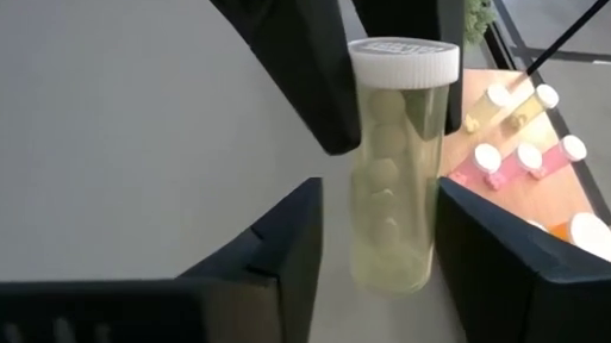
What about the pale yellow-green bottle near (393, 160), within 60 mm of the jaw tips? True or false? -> True
